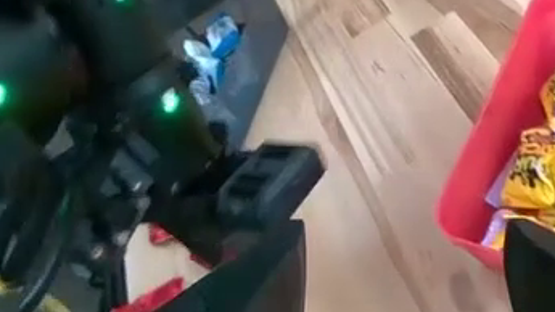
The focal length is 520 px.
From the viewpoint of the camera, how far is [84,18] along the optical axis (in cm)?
23.9

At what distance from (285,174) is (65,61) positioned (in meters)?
0.107

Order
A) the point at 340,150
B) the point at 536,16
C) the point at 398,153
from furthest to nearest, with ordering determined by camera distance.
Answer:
the point at 340,150
the point at 398,153
the point at 536,16

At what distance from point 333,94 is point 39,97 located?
0.913ft

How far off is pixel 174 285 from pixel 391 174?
19.4 centimetres

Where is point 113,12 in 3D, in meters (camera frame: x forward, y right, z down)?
(0.246, -0.071, -0.064)

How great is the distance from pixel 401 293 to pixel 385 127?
13.5 centimetres

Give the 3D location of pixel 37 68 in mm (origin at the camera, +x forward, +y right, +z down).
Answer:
(219, -91, -34)

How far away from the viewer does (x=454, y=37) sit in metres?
0.418

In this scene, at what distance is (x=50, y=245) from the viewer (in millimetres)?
234

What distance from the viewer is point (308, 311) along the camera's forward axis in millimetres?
366

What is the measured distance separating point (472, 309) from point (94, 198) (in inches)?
8.68

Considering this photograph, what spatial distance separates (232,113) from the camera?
473 millimetres

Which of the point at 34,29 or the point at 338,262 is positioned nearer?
the point at 34,29

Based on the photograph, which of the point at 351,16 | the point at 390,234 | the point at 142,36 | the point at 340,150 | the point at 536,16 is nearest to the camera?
the point at 142,36

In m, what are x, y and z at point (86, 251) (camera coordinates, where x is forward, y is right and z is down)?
(0.250, -0.084, 0.043)

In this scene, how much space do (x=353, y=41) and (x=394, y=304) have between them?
25.0 cm

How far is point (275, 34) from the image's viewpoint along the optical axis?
1.691ft

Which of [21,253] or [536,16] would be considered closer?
[21,253]

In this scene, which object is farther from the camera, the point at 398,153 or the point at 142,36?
the point at 398,153

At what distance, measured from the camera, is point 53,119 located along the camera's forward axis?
0.228 m

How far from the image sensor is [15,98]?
21.3 cm

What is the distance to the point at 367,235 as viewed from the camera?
0.370 meters
